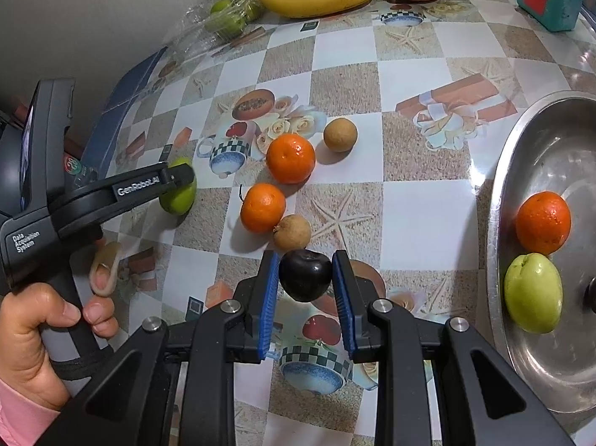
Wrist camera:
1. For the green fruit at x=176, y=201, the stationary target, which direction must the orange at x=290, y=158 be moved horizontally in the image?
left
2. Based on the image, is the orange at x=290, y=158 less than 8.2 cm across?
yes
